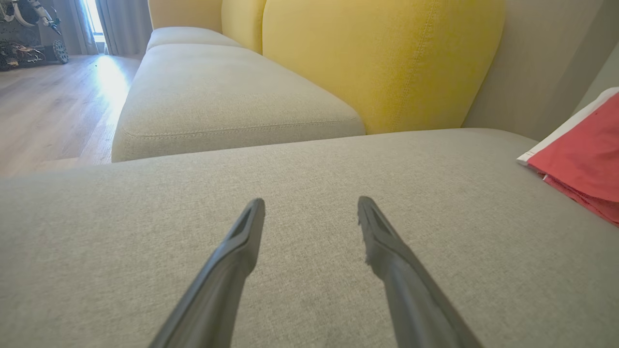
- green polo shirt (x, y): Not found.
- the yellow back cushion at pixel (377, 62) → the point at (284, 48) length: 649mm.
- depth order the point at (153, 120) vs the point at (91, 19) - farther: The point at (91, 19).
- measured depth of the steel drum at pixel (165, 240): Not in the image.
